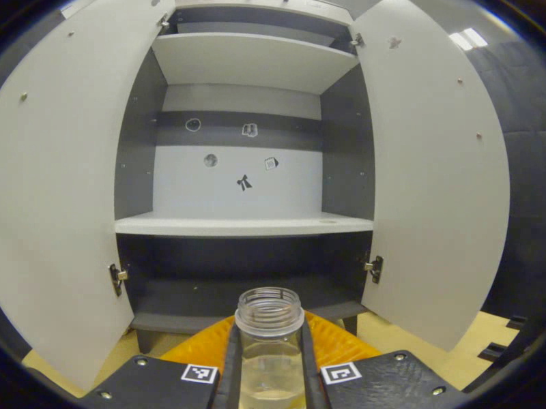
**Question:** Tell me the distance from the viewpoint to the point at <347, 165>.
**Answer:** 514 millimeters

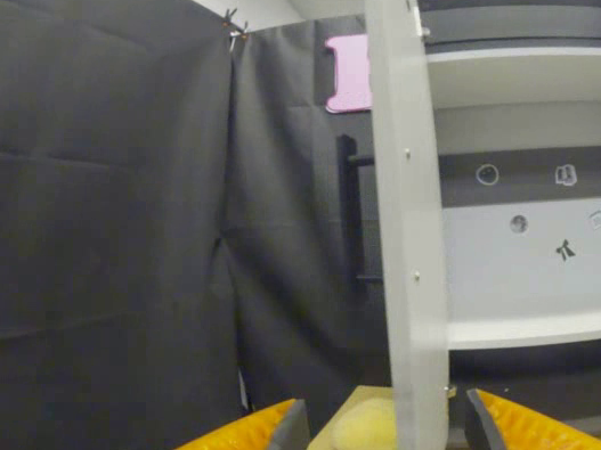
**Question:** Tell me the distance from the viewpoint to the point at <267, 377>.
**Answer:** 1098 millimeters

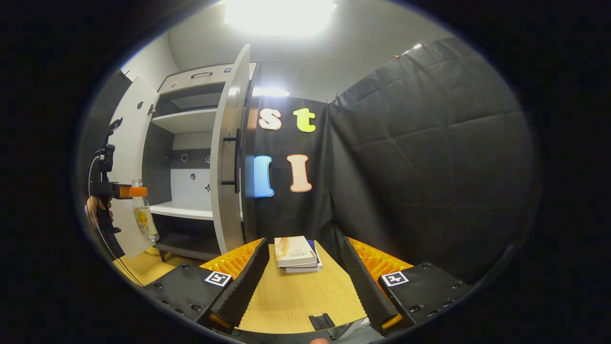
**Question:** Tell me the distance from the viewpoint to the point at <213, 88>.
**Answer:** 500 millimeters

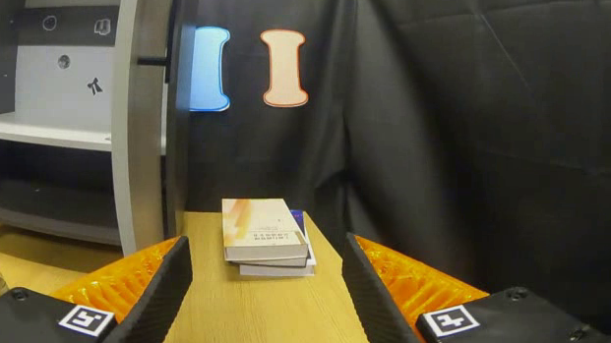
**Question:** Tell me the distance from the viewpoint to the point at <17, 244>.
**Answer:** 517 millimeters

